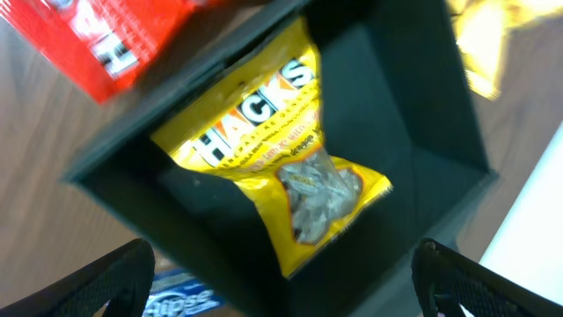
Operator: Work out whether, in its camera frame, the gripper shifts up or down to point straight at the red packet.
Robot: up
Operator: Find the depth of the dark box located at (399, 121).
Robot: about 10 in
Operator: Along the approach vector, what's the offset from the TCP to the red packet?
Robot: about 3 in
